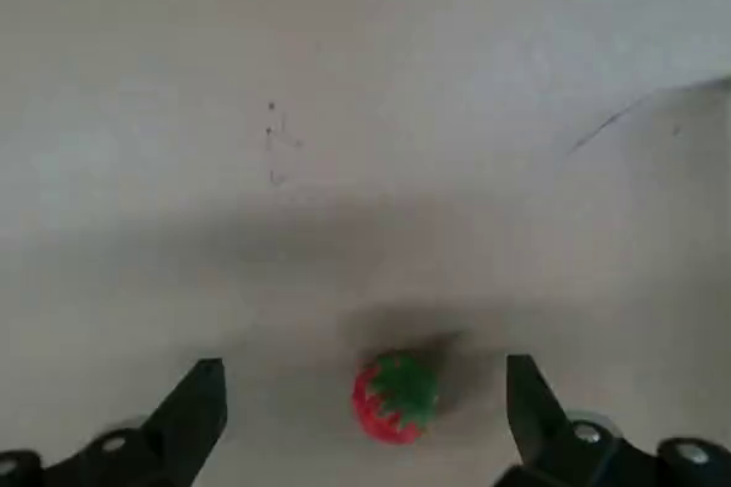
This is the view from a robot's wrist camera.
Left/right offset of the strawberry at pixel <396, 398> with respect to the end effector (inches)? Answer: right: 0.3 in
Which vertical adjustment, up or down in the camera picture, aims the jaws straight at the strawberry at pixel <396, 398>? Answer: down
